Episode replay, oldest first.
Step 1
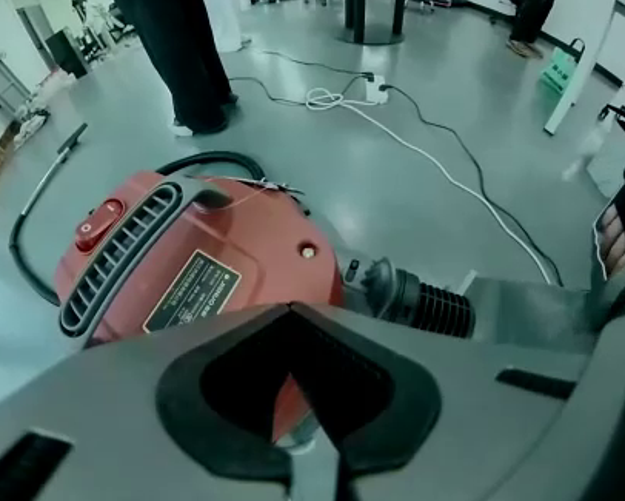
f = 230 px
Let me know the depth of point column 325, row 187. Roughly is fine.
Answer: 0.70 meters
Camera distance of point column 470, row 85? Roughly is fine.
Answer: 0.95 meters
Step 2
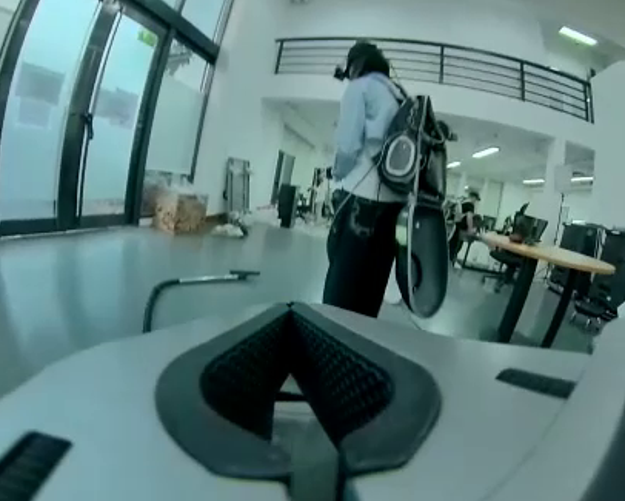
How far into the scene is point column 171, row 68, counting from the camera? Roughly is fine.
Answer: 2.00 meters
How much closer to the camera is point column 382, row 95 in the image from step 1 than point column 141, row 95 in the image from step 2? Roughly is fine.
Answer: 0.90 meters
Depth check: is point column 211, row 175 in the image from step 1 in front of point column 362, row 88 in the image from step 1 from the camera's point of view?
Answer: yep
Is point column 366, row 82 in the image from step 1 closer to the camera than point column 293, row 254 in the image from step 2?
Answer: yep
